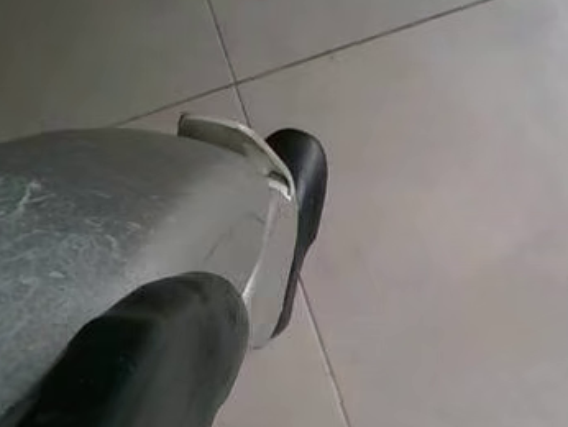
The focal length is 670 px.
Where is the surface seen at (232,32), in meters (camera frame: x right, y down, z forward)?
(-0.045, -0.163, 0.621)

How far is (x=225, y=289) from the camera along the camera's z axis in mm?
95

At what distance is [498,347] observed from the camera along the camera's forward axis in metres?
0.628

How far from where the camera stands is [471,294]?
0.625m

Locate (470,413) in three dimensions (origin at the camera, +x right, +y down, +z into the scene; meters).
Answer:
(0.186, 0.200, 0.640)

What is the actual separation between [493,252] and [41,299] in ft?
1.874

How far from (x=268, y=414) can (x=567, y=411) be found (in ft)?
0.986

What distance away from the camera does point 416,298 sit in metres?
0.631

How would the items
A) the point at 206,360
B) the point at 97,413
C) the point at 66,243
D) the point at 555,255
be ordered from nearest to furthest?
the point at 97,413 → the point at 206,360 → the point at 66,243 → the point at 555,255

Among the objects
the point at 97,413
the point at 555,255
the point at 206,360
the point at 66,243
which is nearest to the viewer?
the point at 97,413

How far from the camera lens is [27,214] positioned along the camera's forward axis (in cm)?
11.6

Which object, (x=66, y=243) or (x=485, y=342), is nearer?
(x=66, y=243)

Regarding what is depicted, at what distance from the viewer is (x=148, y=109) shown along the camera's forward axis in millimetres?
638

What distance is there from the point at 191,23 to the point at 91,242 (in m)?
0.539

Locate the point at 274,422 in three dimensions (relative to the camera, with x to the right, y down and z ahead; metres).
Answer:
(-0.009, 0.211, 0.662)

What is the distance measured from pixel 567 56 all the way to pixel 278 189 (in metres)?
0.460

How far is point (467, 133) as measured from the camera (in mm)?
607

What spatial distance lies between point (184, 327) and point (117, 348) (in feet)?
0.038

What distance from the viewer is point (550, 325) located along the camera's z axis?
2.031ft

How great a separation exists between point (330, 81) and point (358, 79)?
1.00 inches

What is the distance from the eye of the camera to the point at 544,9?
1.923ft

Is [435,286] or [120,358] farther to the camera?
[435,286]

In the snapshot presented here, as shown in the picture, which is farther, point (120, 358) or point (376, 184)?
point (376, 184)
